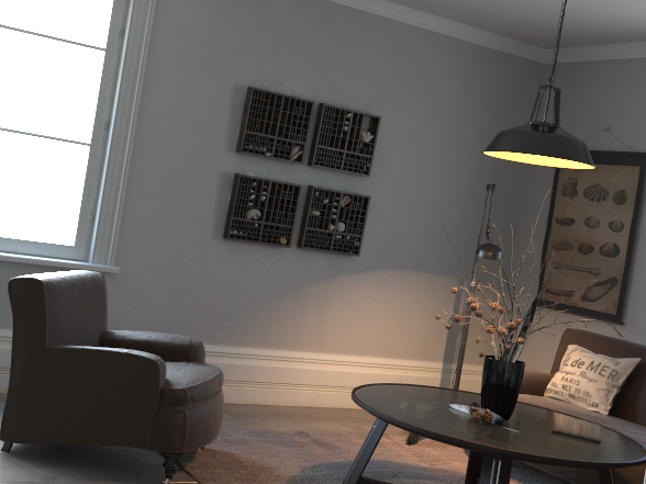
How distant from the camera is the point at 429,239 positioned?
697 cm

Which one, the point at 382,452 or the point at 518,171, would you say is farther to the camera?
the point at 518,171

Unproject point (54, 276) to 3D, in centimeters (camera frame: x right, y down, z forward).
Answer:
(-123, 16, 441)

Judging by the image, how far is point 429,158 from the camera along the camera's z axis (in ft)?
22.6

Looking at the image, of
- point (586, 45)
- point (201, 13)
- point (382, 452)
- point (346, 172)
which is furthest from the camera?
point (586, 45)

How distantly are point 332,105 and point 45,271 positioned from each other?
212 centimetres

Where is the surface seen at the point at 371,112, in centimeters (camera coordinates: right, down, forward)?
(33, -87, 658)

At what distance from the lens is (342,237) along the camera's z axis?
6.51 metres

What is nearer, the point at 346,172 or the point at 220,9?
the point at 220,9

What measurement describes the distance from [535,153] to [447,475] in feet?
6.36

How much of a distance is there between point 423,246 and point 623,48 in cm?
190

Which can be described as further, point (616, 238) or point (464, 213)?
point (464, 213)

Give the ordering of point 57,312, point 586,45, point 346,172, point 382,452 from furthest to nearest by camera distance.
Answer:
point 586,45 > point 346,172 > point 382,452 > point 57,312

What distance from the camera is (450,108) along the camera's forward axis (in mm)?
6944

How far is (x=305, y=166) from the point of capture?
6.33m

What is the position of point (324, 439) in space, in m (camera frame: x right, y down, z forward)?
(0.01, 1.09, 5.43)

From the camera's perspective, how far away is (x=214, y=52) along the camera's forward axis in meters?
5.89

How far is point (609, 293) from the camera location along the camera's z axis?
662cm

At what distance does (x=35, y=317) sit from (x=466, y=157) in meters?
3.78

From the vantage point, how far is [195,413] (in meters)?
4.26

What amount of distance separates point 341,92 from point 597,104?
73.1 inches

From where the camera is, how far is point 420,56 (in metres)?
6.75

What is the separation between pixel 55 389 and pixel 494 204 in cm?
402
